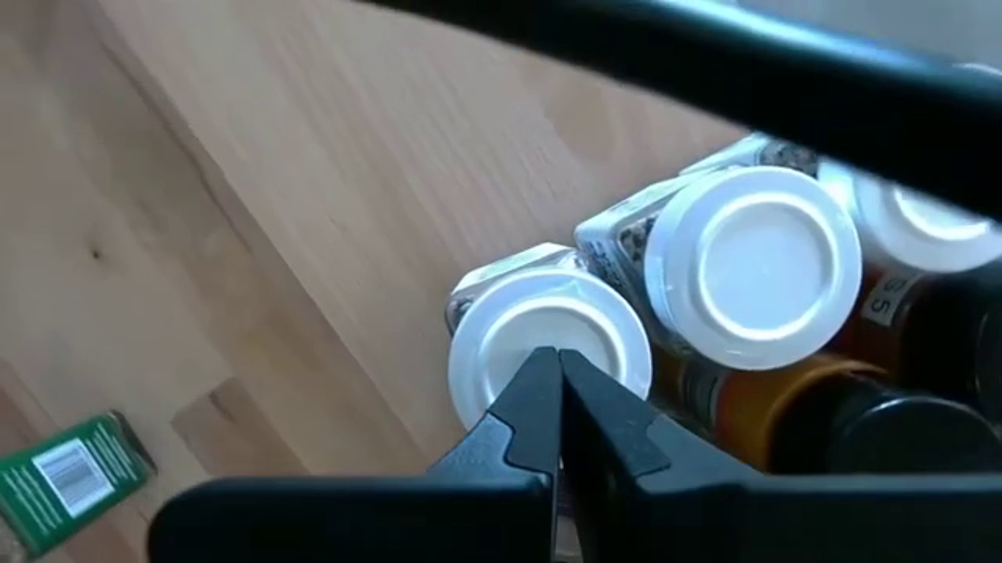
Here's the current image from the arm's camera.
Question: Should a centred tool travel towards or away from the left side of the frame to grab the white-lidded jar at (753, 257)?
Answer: away from

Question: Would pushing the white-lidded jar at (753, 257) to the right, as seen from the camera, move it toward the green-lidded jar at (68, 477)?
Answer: no

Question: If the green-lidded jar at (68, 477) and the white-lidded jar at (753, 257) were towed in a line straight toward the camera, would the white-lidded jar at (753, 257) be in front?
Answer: yes

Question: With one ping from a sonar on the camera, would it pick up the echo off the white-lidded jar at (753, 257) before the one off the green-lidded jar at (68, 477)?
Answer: yes

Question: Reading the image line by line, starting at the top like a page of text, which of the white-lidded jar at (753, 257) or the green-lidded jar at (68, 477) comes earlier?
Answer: the white-lidded jar

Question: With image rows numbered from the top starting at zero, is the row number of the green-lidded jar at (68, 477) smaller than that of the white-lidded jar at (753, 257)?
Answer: no

